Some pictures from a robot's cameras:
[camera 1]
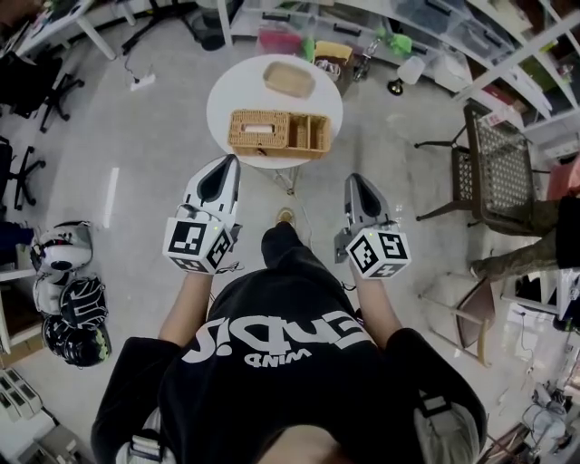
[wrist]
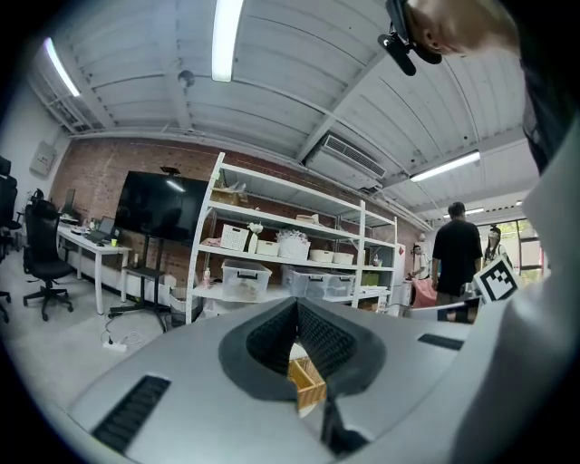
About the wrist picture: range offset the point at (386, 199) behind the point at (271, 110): 1.23m.
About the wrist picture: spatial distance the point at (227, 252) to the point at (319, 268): 1.44m.
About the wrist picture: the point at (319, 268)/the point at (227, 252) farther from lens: The point at (319, 268).
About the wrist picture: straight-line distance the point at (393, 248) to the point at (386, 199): 1.20m.
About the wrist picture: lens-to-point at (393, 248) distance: 2.23m.
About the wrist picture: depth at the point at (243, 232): 1.28m.
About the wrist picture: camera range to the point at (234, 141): 1.80m.
